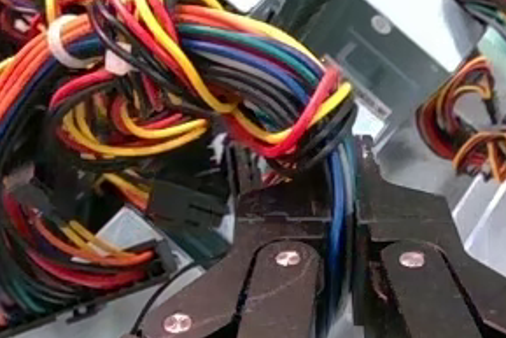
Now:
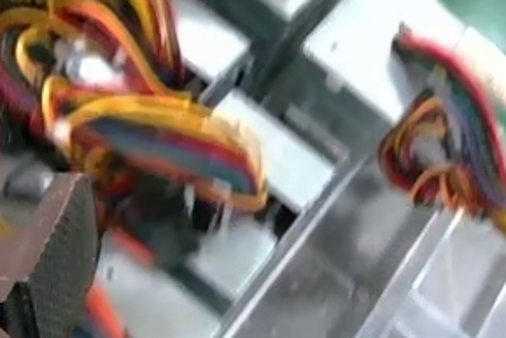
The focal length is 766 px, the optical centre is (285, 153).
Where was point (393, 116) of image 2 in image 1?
[446, 67]
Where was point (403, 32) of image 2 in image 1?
out of view
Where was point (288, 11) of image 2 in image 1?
out of view
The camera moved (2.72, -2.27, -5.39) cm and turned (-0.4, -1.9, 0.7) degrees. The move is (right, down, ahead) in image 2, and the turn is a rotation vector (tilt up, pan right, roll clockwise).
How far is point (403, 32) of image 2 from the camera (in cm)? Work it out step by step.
Match in image 1: out of view, so can't triangulate
Depth ~ 39.9 cm
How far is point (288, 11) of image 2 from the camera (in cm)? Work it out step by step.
Match in image 1: out of view, so can't triangulate
Depth ~ 37.5 cm
